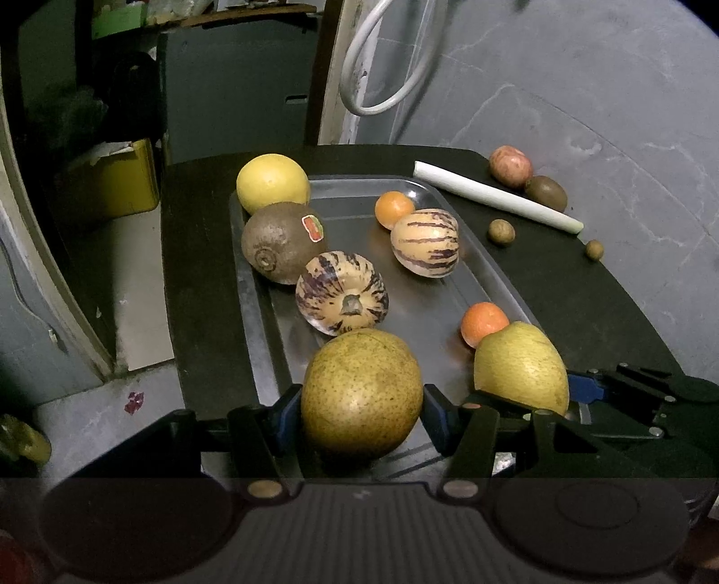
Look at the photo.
Now find how far the surface at [513, 186] is from the surface at [457, 107]. Answer in mm. No need to be exact. Reply in plain English.

I get 216 mm.

How far does the camera sit from the surface at [457, 107]? Answer in mm. No need to be exact. Reply in plain English.

About 505 mm from the camera.

camera to the surface at [513, 186] distance pls
Answer in mm. No need to be exact. Reply in plain English.

It's about 417 mm away.

How far is the surface at [86, 283] from me, looking through this camera? Answer in mm. No need to be exact. Reply in plain English.

The depth is 982 mm.

Compute the depth of the surface at [136, 326] in camera coordinates. Answer in mm. No need to be exact. Reply in plain English.

948 mm, roughly.

For this image, is the surface at [629, 432] less than 50 mm away from the camera?

Nope.

How much distance separates the camera from the surface at [488, 272]? Answer in mm. No need to be exact. Reply in plain English.

Approximately 266 mm.

